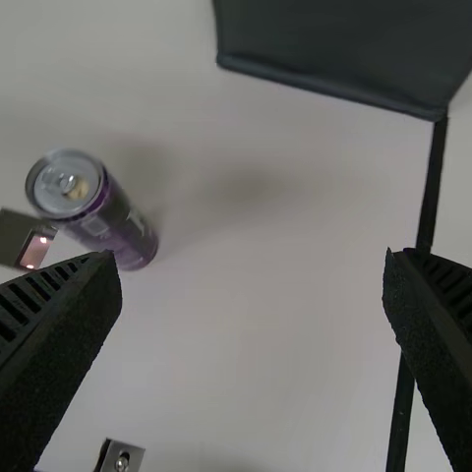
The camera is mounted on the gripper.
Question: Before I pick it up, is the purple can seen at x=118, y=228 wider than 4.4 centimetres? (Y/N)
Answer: Y

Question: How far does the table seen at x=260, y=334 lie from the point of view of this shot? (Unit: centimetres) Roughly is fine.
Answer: 39

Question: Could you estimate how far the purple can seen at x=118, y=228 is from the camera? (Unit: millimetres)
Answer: 308

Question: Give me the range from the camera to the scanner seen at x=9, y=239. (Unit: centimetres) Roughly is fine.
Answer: 41

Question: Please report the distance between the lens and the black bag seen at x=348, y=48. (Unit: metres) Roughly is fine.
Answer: 0.42

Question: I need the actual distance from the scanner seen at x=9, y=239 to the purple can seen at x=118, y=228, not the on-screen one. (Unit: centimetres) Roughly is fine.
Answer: 19

